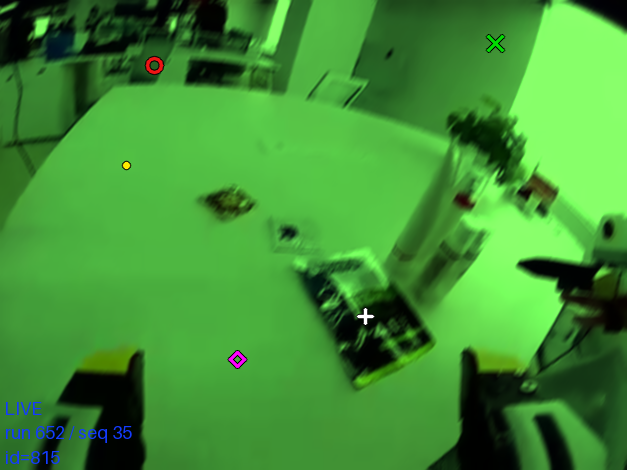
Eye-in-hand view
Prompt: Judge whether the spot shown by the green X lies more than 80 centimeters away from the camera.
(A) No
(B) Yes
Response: B

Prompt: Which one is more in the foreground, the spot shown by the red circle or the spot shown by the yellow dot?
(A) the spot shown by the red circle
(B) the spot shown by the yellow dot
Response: B

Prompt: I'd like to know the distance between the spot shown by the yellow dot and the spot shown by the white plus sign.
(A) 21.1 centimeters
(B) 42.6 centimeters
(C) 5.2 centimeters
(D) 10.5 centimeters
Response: B

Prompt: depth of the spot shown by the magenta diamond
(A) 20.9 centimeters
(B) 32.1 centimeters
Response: A

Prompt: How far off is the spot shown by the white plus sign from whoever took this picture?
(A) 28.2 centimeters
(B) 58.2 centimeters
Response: A

